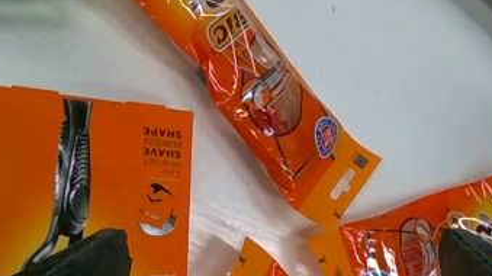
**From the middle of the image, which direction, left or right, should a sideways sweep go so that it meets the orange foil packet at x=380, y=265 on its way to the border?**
right

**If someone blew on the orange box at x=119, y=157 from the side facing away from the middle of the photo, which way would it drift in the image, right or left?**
right

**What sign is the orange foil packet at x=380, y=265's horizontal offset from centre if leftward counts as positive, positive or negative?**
negative

